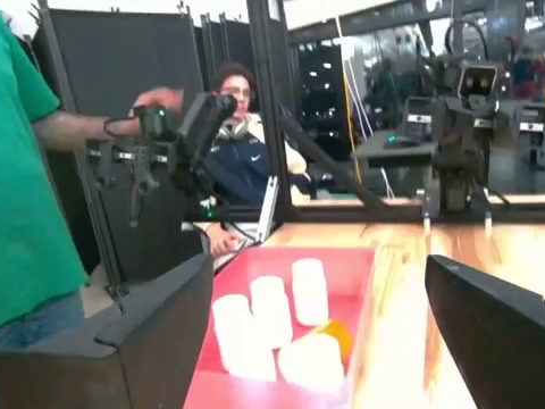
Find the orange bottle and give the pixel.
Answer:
(335, 334)

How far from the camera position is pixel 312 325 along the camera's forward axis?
442 mm

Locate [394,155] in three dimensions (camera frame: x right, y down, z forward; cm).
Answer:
(40.5, -16.4, 120.3)

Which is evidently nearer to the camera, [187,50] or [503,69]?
[503,69]

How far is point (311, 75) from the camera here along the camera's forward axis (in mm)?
3591

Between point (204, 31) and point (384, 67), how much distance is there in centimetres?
167.3

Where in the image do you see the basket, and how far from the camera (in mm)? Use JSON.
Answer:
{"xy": [346, 267], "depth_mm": 490}

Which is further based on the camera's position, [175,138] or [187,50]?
[187,50]

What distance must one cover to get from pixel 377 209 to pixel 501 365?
2.293 feet

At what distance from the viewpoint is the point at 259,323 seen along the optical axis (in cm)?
42.2

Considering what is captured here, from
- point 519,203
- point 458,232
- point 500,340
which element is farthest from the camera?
point 519,203

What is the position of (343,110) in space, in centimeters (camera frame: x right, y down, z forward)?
(69.6, -91.3, 356.5)

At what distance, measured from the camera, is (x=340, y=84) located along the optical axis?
11.524ft

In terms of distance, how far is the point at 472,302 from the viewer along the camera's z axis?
0.082 m

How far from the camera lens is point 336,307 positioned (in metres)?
0.474

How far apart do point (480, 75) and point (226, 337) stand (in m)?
0.460

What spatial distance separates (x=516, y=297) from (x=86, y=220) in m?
2.344

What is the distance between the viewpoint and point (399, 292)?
487 millimetres

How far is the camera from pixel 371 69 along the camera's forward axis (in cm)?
338.0
